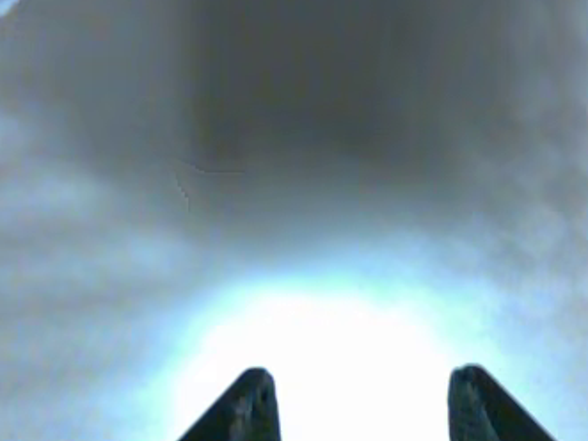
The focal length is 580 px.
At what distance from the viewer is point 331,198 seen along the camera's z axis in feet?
0.476

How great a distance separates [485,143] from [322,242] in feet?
0.160

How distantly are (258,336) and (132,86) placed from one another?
0.069m

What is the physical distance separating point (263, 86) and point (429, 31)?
0.139 feet

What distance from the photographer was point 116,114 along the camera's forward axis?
14.2 centimetres

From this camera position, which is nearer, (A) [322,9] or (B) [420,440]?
(A) [322,9]

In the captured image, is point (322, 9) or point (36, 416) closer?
point (322, 9)

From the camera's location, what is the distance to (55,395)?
0.513ft

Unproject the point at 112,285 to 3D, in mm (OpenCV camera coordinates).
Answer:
(-44, 16, 150)

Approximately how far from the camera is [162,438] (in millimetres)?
158

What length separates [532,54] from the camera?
13.7 centimetres

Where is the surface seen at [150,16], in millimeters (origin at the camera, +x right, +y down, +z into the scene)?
(-33, -48, 137)

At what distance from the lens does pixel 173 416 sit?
157mm

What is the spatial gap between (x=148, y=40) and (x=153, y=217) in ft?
0.139

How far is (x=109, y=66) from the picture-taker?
13.9 centimetres

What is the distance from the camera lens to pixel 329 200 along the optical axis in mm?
145

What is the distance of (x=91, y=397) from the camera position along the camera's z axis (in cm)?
15.6

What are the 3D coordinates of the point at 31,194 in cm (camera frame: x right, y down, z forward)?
(-6.2, -0.6, 14.6)

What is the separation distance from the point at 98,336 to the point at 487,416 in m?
0.109

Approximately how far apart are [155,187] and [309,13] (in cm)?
5.6
